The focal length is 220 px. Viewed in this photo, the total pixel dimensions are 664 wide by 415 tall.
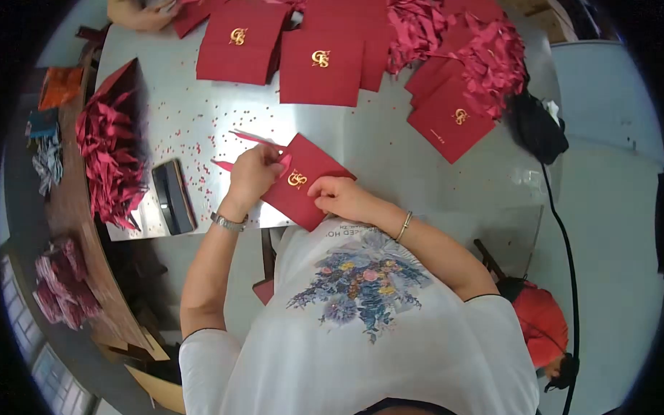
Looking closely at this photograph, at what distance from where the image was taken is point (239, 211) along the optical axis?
30.3 cm

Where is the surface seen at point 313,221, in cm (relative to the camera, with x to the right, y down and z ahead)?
(-3.6, 2.7, 41.9)

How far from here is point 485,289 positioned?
0.832ft

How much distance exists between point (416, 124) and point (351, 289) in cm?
33.6

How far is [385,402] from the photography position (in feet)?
0.40

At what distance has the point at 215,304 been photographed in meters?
0.27

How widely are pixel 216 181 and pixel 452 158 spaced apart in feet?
1.62

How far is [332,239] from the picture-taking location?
0.35 m

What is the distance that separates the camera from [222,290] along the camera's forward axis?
294 millimetres

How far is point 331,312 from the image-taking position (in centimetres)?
21.8

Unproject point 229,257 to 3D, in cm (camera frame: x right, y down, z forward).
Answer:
(-15.6, 7.3, 30.5)

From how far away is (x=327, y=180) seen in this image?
0.38 metres

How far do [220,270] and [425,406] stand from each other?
0.30 metres

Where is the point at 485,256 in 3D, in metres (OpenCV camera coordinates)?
(1.091, 0.329, 1.274)

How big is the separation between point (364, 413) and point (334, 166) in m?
0.38

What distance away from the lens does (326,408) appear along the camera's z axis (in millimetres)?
124

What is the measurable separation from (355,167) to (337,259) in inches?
28.77

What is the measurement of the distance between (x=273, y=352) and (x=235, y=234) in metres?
0.19
